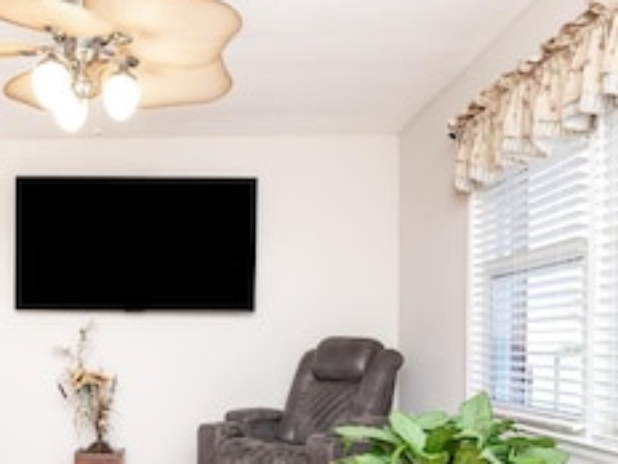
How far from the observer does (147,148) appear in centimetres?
518

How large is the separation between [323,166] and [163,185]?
108cm

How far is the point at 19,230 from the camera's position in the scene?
4876 millimetres

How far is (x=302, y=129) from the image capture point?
5.23 metres

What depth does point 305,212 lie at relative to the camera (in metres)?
5.33

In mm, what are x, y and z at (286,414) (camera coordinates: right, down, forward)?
(-152, 1134, 4775)

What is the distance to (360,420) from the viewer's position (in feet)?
14.2

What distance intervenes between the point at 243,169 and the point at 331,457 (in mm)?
2181

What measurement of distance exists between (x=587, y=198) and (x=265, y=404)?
9.00 feet

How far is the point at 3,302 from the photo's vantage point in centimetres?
494

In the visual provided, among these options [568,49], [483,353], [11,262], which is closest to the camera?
[568,49]

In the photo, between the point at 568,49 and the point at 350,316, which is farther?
the point at 350,316

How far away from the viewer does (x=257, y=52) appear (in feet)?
12.6

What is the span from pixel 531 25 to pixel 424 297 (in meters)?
1.78

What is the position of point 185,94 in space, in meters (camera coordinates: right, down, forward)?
(-0.48, -0.51, 2.97)

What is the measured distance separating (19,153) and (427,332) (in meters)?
2.87

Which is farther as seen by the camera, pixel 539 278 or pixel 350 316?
pixel 350 316

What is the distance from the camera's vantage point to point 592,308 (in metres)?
2.95

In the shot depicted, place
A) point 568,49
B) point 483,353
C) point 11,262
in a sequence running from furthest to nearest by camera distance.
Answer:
1. point 11,262
2. point 483,353
3. point 568,49

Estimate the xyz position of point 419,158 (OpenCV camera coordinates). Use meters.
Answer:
(0.62, -0.42, 5.03)

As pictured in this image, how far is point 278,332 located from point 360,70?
1.84 metres

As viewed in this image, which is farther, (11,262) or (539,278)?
(11,262)

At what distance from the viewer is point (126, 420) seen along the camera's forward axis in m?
4.95
